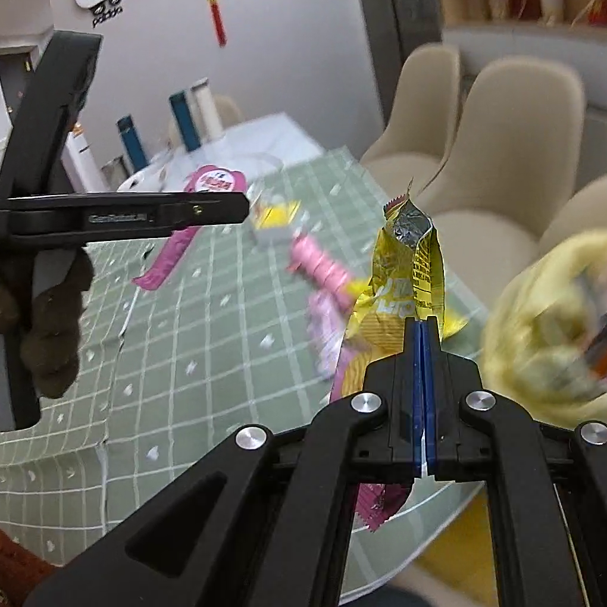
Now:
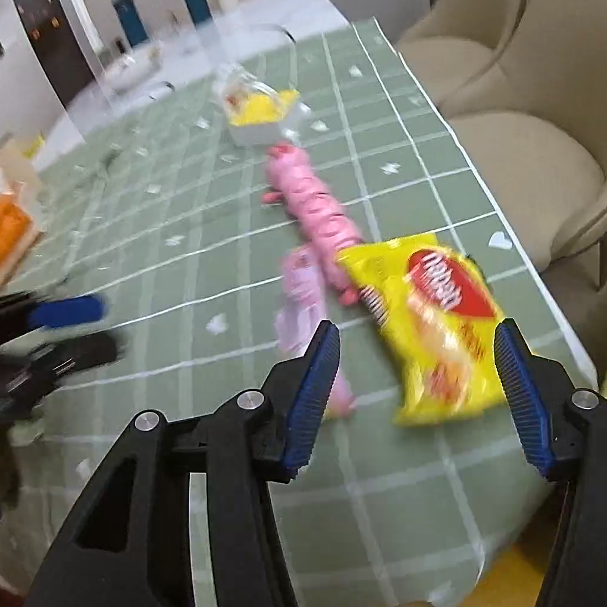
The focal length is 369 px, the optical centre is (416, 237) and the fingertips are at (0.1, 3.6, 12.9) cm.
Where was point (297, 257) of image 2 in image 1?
[319, 291]
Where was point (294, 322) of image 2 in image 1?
[320, 328]
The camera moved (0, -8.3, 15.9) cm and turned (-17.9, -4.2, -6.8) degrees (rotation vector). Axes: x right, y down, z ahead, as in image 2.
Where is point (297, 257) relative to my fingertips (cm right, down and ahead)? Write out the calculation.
In image 1: (319, 291)
Lens distortion: small
Corrected for the turn = (319, 291) rotated by (17.9, 4.2, 6.8) degrees = (348, 165)
Shift in y = 165 - 257 = -92 px
Pixels from centre = 165 - 237 = -72 px
Depth = (focal length * move down - pixels from centre * move ahead) / shift = (369 * (-8.3) - (-72) * 15.9) / (-92) = (-3062.7 - (-1144.8)) / (-92) = -1917.9 / (-92) = 20.8 cm
Right of the camera ≈ -7.0 cm
Down from the camera ≈ 1.2 cm
Offset = (right, down, depth) - fingertips = (-7.0, 1.2, 20.8) - (0.1, 3.6, 12.9) = (-7.1, -2.4, 7.9) cm
Would closing now pinch that exact spot? no
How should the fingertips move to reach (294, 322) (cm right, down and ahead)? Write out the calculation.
In image 1: (320, 328)
Lens distortion: small
Corrected for the turn = (320, 328) rotated by (17.9, 4.2, 6.8) degrees = (347, 201)
Shift in y = 201 - 322 = -121 px
Pixels from centre = 201 - 237 = -36 px
Depth = (focal length * move down - pixels from centre * move ahead) / shift = (369 * (-8.3) - (-36) * 15.9) / (-121) = (-3062.7 - (-572.4)) / (-121) = -2490.3 / (-121) = 20.6 cm
Right of the camera ≈ -7.2 cm
Down from the camera ≈ 5.0 cm
Offset = (right, down, depth) - fingertips = (-7.2, 5.0, 20.6) - (0.1, 3.6, 12.9) = (-7.3, 1.4, 7.7) cm
Would closing now pinch that exact spot? no
